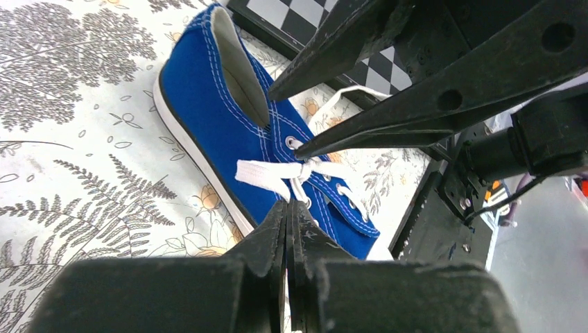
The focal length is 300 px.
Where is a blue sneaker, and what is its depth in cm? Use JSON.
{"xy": [234, 128], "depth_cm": 18.6}
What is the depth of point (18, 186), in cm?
16.4
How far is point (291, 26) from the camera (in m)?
0.292
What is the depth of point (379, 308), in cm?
3.0
